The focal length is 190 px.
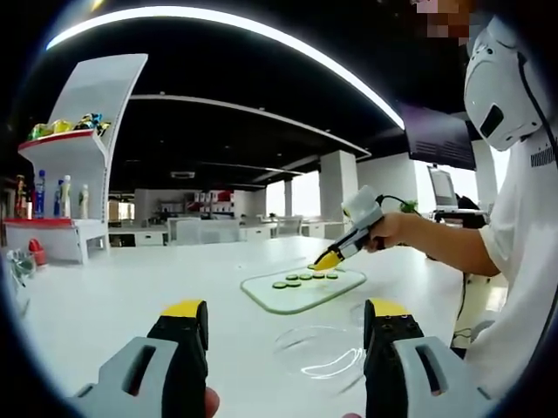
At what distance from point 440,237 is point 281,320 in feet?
1.104

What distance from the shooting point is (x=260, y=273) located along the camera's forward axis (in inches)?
20.25

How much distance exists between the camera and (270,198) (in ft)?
19.442

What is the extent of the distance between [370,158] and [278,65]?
161.45 inches

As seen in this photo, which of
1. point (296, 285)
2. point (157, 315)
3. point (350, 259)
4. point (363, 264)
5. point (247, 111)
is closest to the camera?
point (157, 315)

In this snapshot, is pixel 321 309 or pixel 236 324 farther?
pixel 321 309

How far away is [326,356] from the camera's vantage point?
0.165 meters

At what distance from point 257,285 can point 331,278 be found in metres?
0.185

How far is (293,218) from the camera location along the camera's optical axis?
304.9 centimetres

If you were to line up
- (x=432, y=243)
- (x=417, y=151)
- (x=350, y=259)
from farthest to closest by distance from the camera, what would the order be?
(x=417, y=151), (x=350, y=259), (x=432, y=243)

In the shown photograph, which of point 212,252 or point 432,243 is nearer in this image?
point 432,243

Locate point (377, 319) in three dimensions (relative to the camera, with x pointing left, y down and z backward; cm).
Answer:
(-4.9, 5.6, -7.5)

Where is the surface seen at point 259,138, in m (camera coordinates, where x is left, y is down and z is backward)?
(0.566, -1.657, -3.876)

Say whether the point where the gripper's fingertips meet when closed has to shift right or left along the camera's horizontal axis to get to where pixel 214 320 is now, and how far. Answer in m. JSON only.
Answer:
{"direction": "left", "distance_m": 0.112}

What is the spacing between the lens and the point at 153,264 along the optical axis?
52.5 cm

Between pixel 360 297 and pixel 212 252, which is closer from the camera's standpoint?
pixel 360 297

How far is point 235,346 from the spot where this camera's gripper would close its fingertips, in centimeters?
15.2

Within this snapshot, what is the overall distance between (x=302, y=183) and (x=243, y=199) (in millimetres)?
1942

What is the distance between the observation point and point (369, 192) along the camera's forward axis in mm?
339

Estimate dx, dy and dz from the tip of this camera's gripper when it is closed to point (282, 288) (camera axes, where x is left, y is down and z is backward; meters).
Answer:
(0.001, 0.120, -0.260)

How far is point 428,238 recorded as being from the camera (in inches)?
11.05

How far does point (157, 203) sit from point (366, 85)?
6504 mm

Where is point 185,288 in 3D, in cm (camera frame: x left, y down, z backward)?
(23.5, 18.2, -36.4)

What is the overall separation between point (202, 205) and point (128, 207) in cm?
296.5

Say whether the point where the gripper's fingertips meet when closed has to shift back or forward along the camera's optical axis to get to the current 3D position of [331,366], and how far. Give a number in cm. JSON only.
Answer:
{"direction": "forward", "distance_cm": 2.2}

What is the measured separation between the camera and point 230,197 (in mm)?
5737

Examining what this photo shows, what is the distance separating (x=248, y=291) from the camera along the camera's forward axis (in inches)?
14.65
